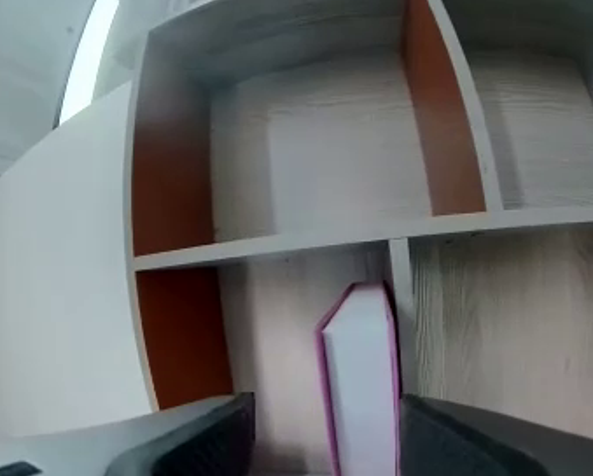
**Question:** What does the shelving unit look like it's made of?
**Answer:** It looks like wood or wood-effect board.

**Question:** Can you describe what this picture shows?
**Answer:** A tilted close view of a shelving unit with open compartments, mostly empty except for a white item with pinkish-purple edges standing in a lower one, with dark gripper fingers at the bottom.

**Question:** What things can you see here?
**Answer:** Shelf compartments, a white book-like item with pinkish-purple edges, dark gripper fingers, a bright light

**Question:** From where the camera stands, is the surface at 98,312 or the book at 366,420 closer?
**Answer:** That's the book at 366,420.

**Question:** is the camera less than 300 millimetres away from the surface at 109,70
Write 1 for yes and 0 for no.
**Answer:** 0

